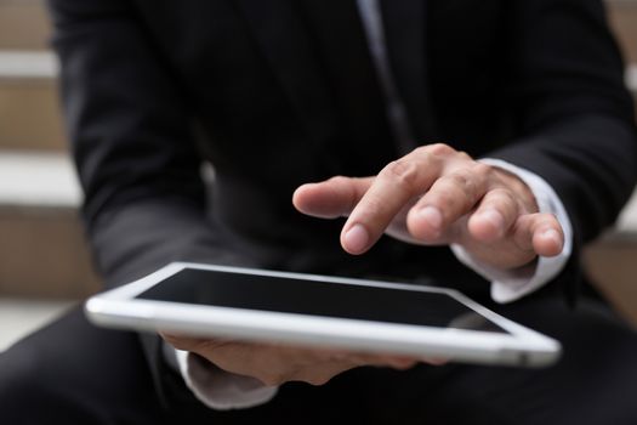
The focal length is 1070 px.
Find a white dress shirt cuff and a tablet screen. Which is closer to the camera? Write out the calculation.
White dress shirt cuff: pixel (542, 265), depth: about 63.5 cm
Tablet screen: pixel (318, 298), depth: about 52.1 cm
Depths: 52.1 < 63.5
Answer: tablet screen
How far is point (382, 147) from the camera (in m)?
0.794
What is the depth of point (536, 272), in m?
0.637
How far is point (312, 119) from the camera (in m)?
0.777
